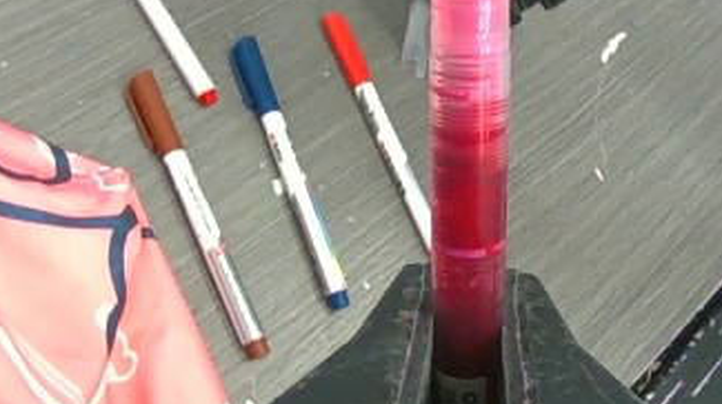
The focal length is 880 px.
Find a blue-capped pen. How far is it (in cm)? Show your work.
Pixel: (247, 67)
Opposite edges: (239, 41), (338, 308)
Span in the image = √((338 - 239)² + (308 - 41)²) = 285 px
Real span ≈ 13.9 cm
Depth = focal length × real span / span in the image = 880 × 13.9 / 285 = 42.9 cm
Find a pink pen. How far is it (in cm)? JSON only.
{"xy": [469, 18], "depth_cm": 9.9}
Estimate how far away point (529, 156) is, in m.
0.486
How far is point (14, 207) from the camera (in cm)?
32.8
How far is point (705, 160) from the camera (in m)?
0.543
